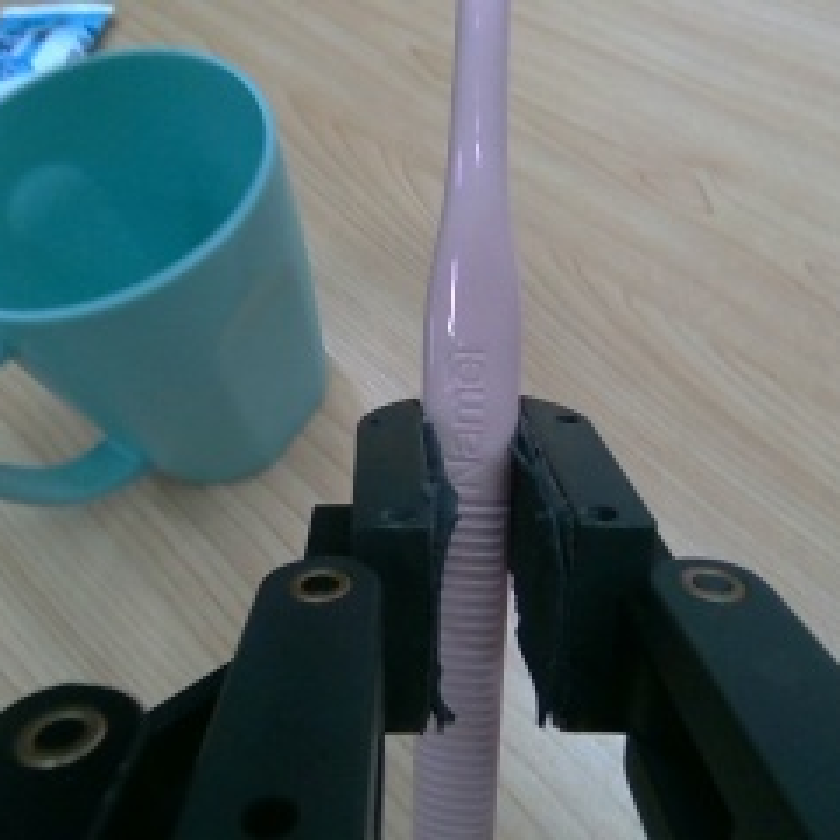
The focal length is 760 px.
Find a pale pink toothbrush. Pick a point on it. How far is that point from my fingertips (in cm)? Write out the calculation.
Where the fingertips would meet: pixel (461, 463), depth: about 11.2 cm
Pale pink toothbrush: pixel (470, 330), depth: about 9.5 cm
Ahead = object depth - fingertip depth = 9.5 - 11.2 = -1.7 cm
Right of the fingertips: about 0.0 cm
Down from the fingertips: about -1.8 cm
Total distance = sqrt(ahead^2 + right^2 + down^2) = sqrt((-1.7)^2 + 0.0^2 + (-1.8)^2) = 2.5 cm
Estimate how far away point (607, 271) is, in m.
0.27
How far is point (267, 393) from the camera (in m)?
0.22
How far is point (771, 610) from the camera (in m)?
0.07
